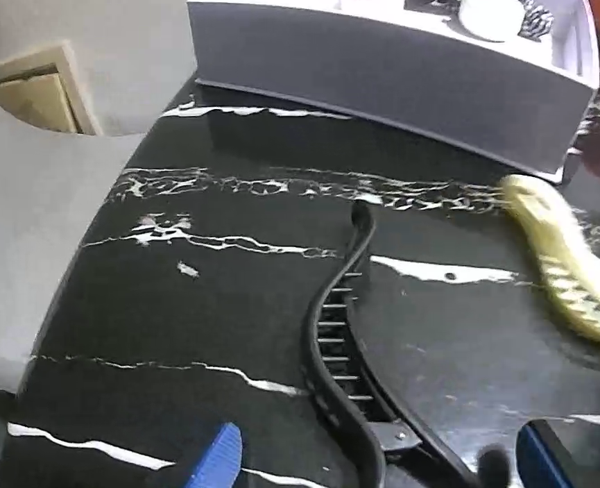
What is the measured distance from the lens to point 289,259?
0.550 feet

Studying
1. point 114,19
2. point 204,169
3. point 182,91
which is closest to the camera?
point 204,169

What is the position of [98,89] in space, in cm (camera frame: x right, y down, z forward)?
(-40.4, -30.9, 73.3)

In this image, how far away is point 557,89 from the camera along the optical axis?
15.6 cm

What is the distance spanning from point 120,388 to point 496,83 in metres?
0.200

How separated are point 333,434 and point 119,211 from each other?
0.144 m

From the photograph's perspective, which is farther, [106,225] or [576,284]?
[106,225]

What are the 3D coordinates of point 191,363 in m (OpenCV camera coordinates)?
(-0.039, 0.040, 0.143)

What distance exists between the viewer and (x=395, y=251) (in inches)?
6.54

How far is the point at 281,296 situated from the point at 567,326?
111 mm

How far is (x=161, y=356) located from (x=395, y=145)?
0.147m

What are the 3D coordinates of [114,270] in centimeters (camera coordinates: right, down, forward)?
(-8.1, 0.9, 17.3)

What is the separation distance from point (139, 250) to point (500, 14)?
29.5 centimetres

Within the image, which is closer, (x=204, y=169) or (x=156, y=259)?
(x=156, y=259)

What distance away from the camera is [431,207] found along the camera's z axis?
7.09 inches

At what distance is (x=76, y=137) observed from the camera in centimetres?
73.9

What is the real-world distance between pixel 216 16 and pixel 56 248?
489 millimetres

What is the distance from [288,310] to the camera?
15.3cm

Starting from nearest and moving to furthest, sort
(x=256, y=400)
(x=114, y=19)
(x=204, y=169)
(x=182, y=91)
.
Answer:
(x=256, y=400)
(x=204, y=169)
(x=182, y=91)
(x=114, y=19)

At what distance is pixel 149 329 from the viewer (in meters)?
0.153

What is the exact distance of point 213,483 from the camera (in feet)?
0.301

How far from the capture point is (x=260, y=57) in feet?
0.750

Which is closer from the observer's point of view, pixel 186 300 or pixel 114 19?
pixel 186 300
